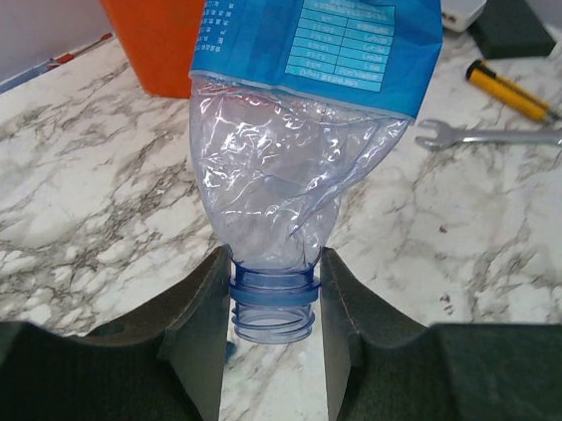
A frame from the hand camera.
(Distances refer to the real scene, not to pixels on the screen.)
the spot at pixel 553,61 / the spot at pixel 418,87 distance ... 0.592 m
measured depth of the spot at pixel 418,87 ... 0.134 m
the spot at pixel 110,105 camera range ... 0.541 m
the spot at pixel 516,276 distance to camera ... 0.387 m
